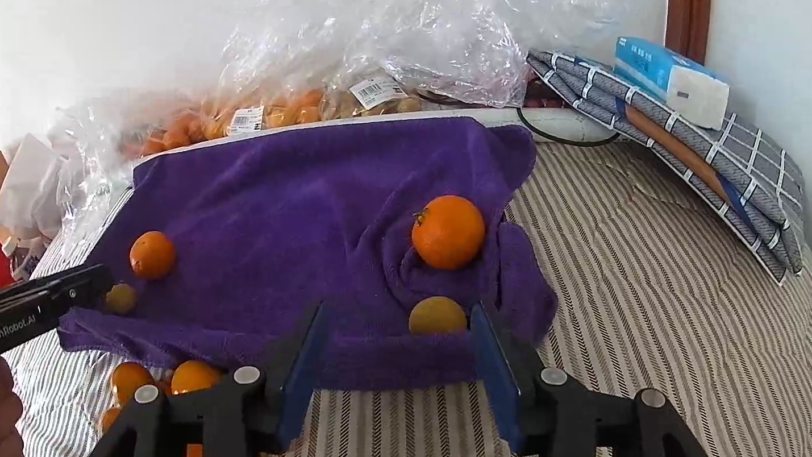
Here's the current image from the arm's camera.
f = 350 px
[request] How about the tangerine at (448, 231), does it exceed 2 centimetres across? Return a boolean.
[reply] true
